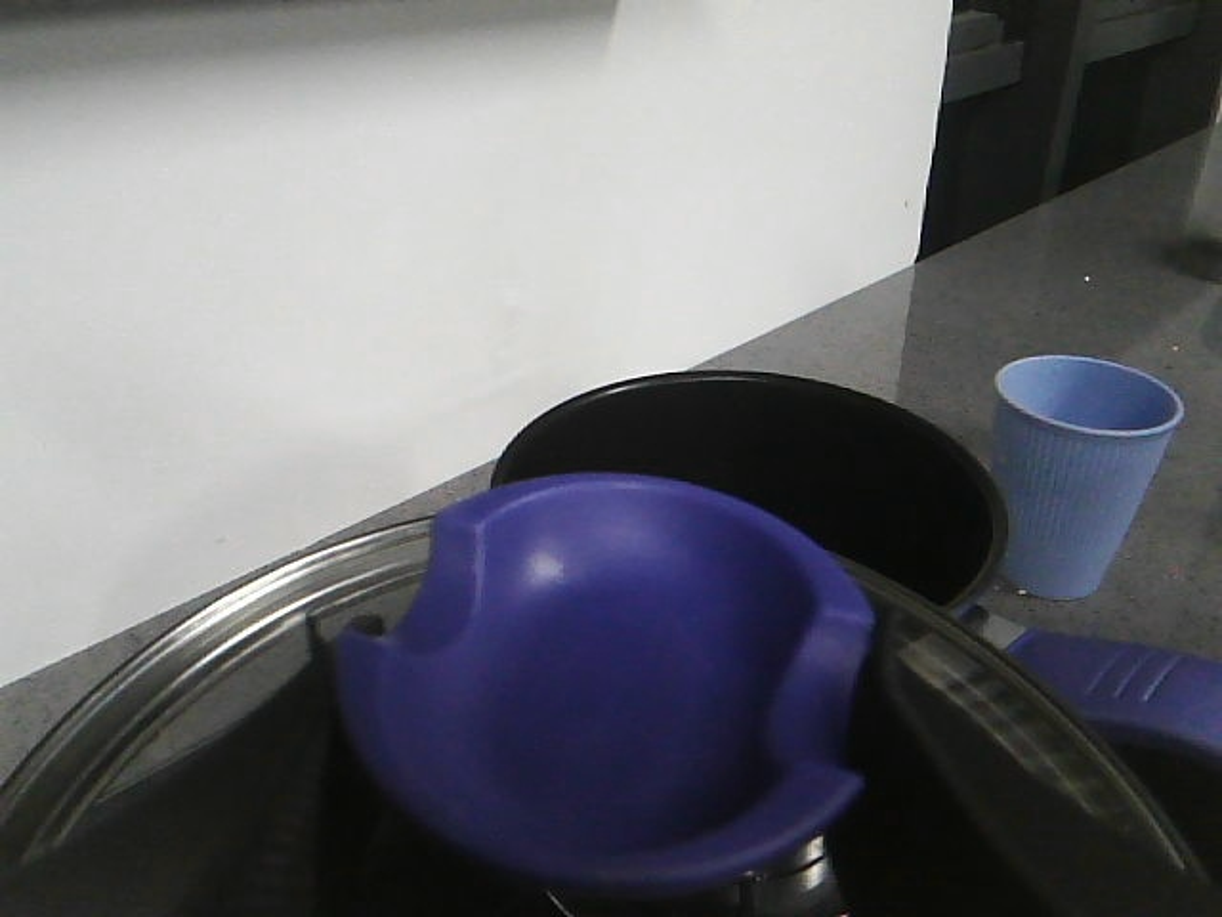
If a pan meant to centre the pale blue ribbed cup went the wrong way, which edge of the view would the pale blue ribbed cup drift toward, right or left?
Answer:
right
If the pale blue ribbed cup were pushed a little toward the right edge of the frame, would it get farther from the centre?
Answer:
yes
